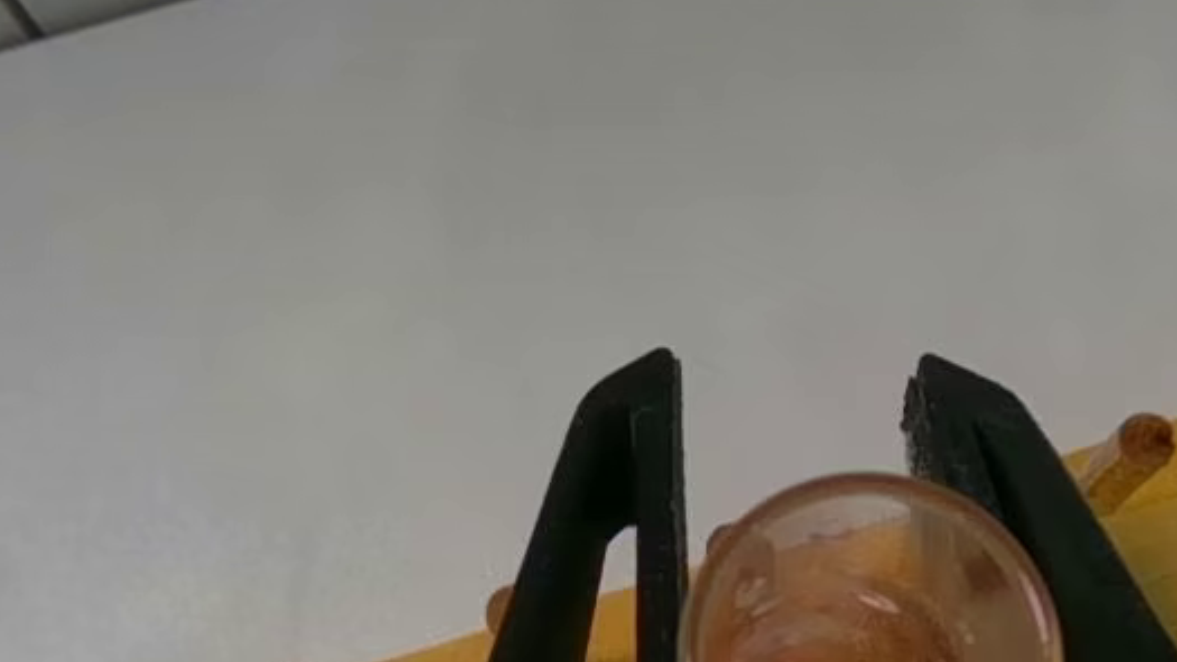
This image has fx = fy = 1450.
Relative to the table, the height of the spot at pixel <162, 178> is 0.0 centimetres.
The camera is 26.5 centimetres above the table.
